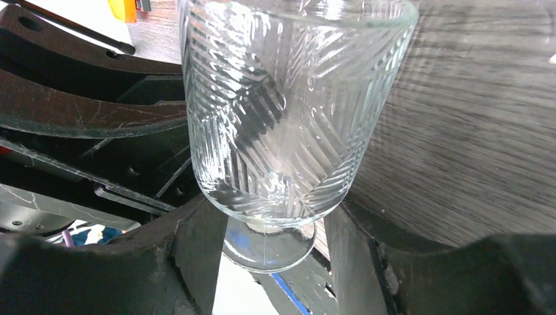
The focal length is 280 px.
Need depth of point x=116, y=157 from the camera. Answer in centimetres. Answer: 12.8
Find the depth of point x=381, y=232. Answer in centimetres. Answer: 8.4
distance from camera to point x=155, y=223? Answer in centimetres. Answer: 9.2
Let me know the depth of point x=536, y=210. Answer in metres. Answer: 0.079
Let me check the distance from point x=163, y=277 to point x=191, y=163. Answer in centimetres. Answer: 9.5
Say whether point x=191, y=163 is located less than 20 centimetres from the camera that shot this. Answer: Yes
